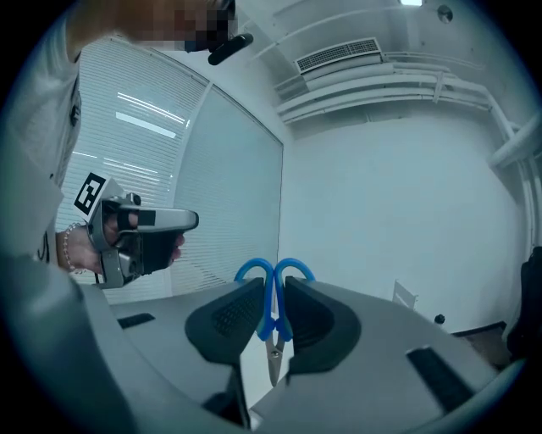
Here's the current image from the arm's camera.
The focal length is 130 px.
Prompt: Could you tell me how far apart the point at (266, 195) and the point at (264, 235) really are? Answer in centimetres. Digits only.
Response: 39.4

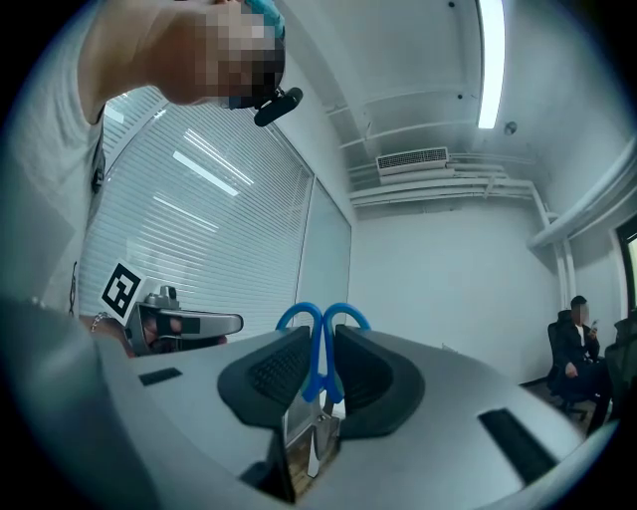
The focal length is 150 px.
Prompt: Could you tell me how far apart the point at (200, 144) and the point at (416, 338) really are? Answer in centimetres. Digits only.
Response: 252.1

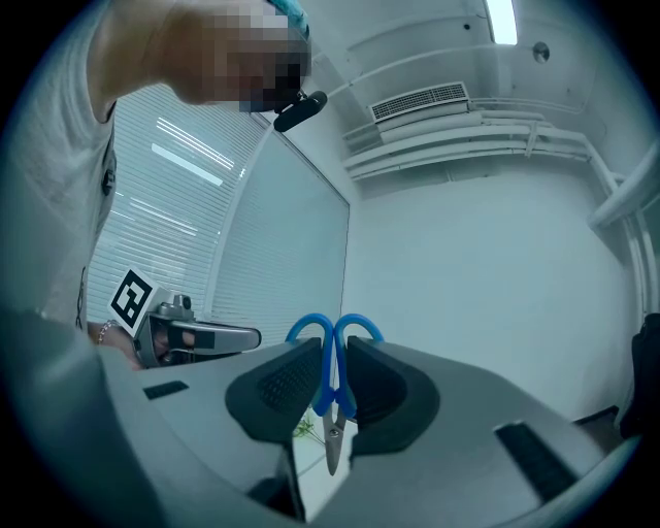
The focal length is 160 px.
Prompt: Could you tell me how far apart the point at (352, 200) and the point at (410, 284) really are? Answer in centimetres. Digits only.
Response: 106.1

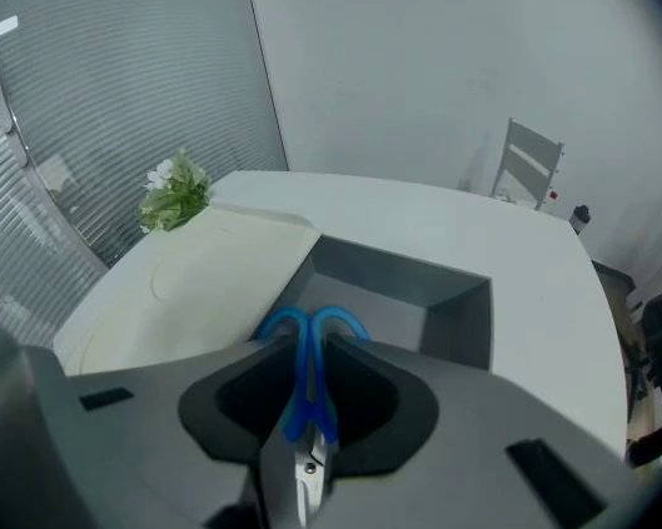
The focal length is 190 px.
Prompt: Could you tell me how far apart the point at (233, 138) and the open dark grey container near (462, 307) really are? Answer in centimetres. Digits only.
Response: 100.4

